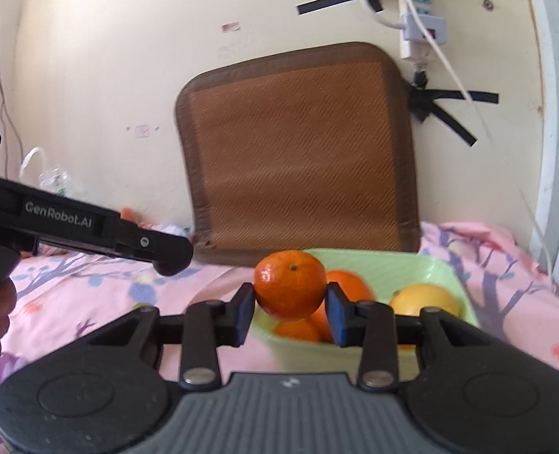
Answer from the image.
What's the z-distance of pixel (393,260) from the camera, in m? About 0.317 meters.
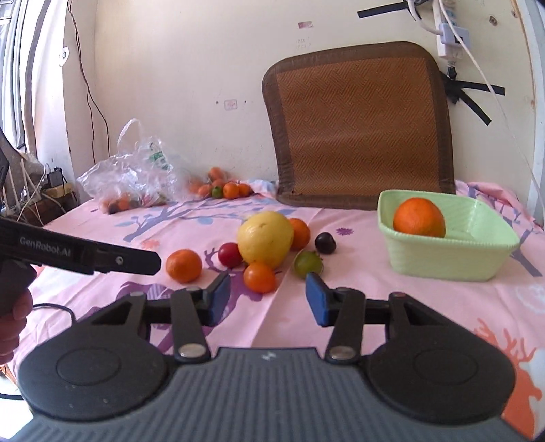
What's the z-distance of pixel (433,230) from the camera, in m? About 0.227 meters.
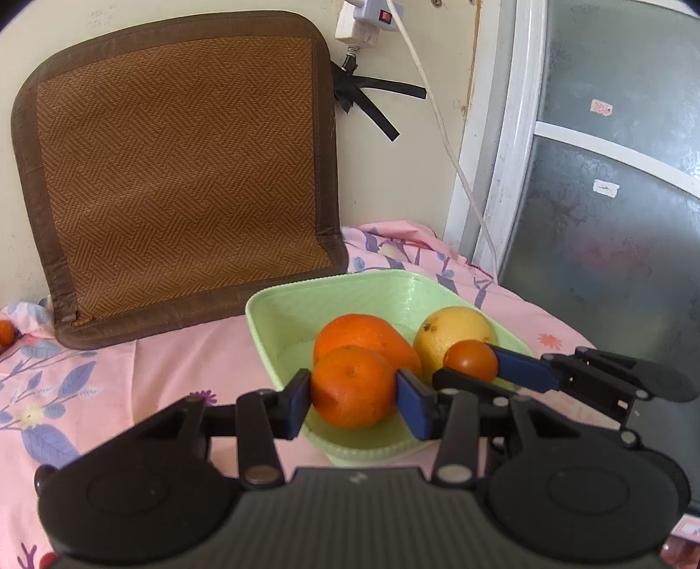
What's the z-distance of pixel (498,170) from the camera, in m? About 0.492 meters.
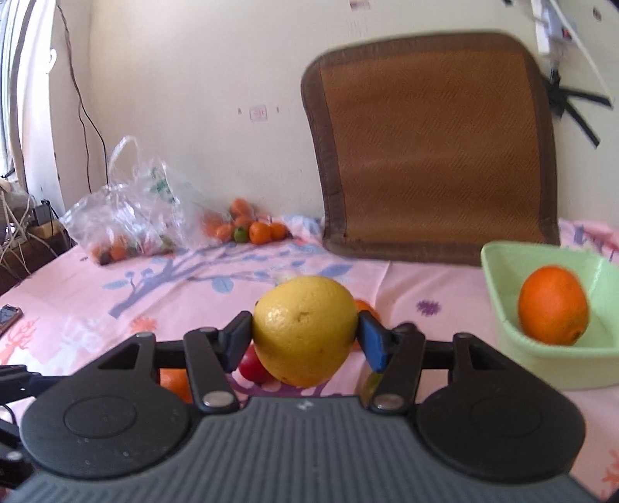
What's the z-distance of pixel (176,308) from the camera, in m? About 0.293 meters.
